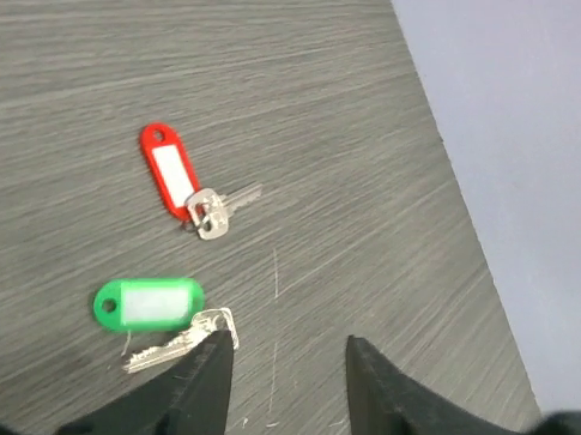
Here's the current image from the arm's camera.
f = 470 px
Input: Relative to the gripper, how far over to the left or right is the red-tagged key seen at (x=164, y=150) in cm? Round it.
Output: 6cm to the left
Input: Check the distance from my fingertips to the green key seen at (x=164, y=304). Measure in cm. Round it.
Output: 8cm
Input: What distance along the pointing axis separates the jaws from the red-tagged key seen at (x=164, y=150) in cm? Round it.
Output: 11cm
